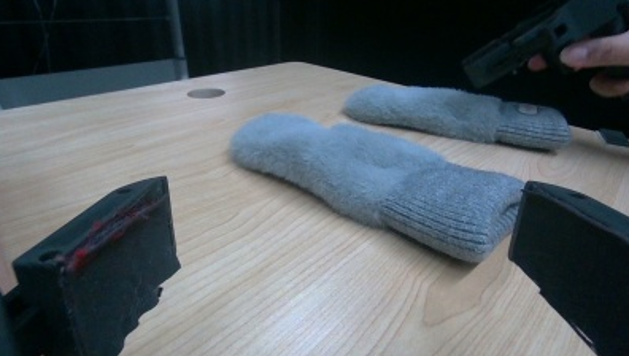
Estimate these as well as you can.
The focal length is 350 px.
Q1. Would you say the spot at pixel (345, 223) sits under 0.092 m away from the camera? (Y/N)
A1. N

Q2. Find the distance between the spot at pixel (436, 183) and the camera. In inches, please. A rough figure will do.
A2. 8 in

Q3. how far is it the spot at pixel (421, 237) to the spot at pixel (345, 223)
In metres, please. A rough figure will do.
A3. 0.05 m

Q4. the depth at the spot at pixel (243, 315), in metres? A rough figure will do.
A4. 0.16 m

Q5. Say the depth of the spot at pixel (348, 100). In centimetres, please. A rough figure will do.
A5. 41 cm

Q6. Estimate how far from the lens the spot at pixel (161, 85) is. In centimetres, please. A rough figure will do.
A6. 49 cm

